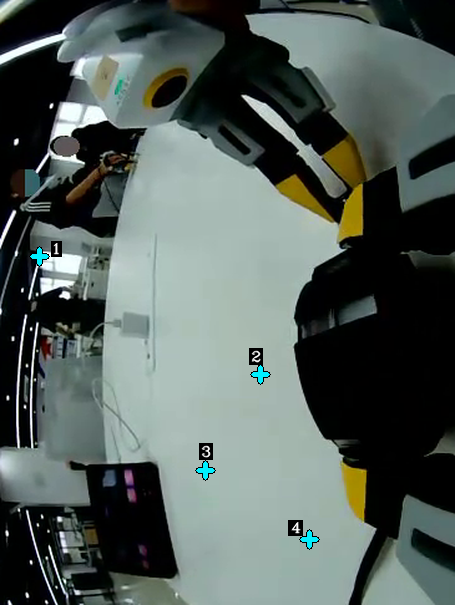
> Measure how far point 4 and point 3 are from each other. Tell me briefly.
approx 0.160 metres
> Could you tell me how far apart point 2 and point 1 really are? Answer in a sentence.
They're about 6.655 metres apart.
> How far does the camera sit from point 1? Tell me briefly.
Depth: 5.028 metres.
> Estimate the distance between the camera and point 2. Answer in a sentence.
Point 2 sits about 0.220 metres away.
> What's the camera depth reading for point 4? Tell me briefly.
0.130 metres from the camera.
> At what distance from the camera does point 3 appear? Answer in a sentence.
It's roughly 0.260 metres from the lens.
